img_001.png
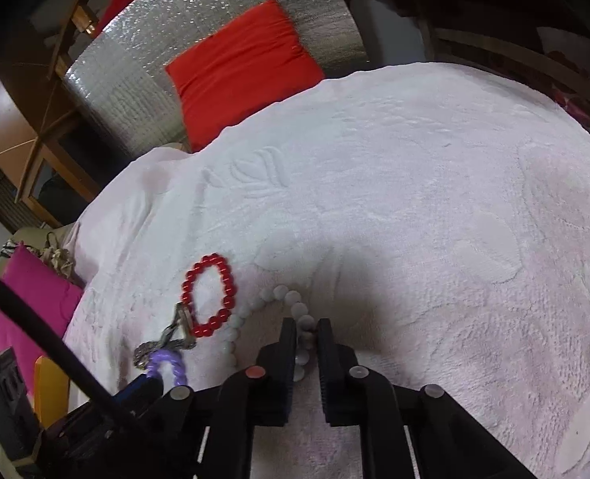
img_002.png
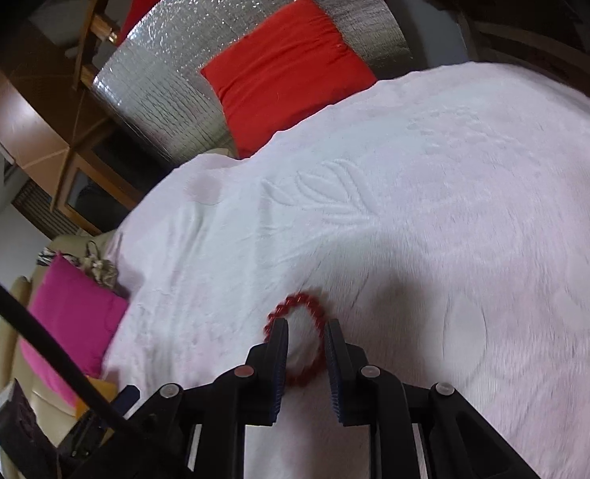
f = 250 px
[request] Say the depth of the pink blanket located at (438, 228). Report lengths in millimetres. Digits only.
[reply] 157
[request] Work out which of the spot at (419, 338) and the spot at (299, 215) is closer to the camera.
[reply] spot at (419, 338)
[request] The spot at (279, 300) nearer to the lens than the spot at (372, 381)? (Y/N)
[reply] N
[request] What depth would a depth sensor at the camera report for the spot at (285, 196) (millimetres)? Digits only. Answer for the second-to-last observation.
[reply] 219
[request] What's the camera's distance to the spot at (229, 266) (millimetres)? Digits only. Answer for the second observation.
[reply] 281
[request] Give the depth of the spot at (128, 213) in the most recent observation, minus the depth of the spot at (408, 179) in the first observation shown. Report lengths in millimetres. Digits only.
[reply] 660
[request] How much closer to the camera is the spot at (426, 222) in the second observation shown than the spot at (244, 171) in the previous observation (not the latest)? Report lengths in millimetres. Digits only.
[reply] 128
